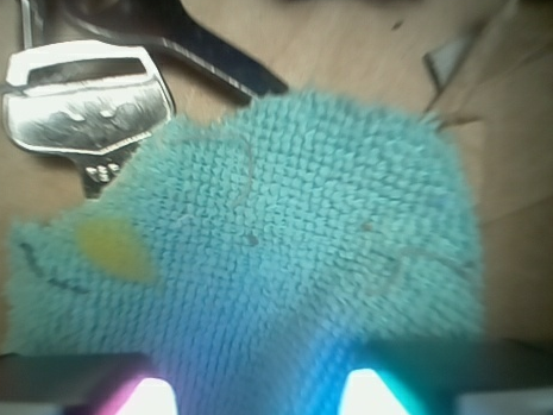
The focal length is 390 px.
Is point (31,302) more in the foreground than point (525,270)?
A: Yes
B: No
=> A
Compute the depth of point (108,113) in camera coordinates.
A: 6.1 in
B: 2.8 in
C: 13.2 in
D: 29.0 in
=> B
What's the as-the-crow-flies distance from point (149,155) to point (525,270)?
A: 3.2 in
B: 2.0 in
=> A
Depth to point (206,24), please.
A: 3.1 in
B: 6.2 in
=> A
